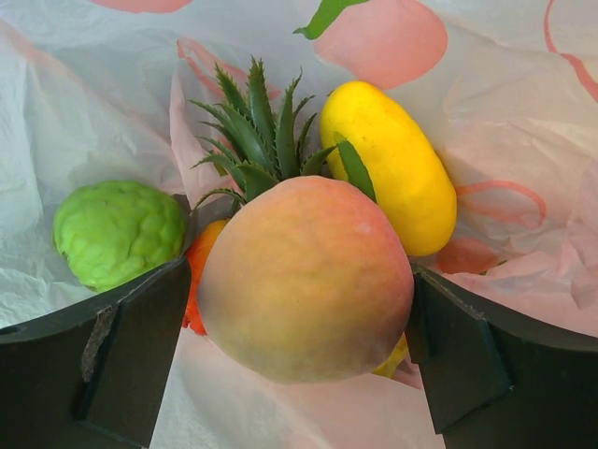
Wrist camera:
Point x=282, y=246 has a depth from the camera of 11.8 centimeters.
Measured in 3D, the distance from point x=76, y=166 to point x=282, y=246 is 15.7 centimeters.
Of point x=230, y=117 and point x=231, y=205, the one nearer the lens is point x=230, y=117.
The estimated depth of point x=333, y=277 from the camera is 11.3 centimeters.
